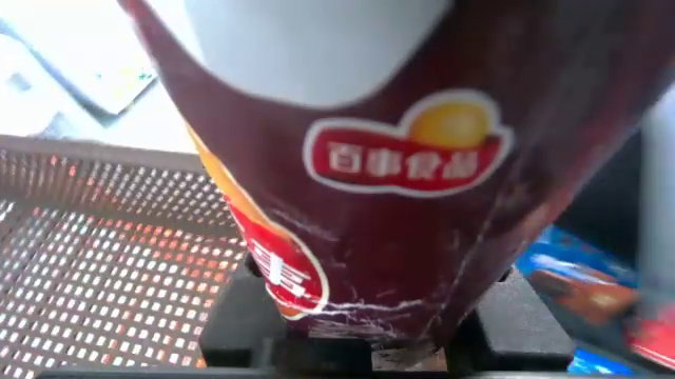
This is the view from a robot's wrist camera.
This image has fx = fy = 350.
Q1. Work out how far pixel (136, 185) is from the camera's viewpoint. (Unit: cm)
A1. Around 30.3 cm.

Q2. For this image, determine the depth of pixel (138, 351). (Unit: cm)
A2. I'd say 27.6 cm.

Q3. Depth of pixel (20, 167) from the viewer? (Unit: cm)
A3. Close to 32.3 cm.

